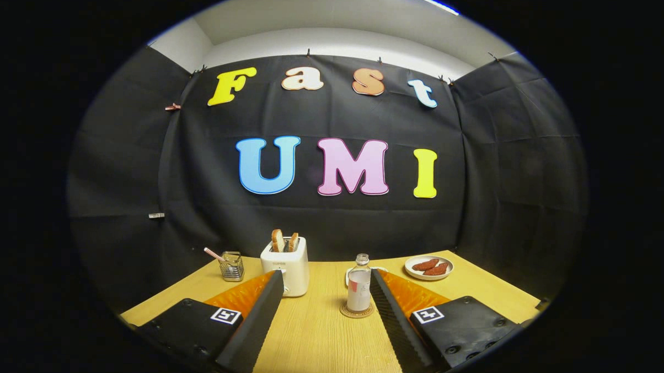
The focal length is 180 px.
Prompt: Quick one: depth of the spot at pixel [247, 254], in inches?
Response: Roughly 29 inches.

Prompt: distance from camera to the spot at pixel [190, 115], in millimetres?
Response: Estimated at 724 millimetres.

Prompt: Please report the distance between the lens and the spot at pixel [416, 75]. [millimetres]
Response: Close to 974 millimetres.

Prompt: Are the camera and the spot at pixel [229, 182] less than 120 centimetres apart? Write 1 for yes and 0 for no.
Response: 1

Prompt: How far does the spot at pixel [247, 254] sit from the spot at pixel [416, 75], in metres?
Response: 1.68 metres or so.

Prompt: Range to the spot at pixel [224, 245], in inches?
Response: About 29 inches.

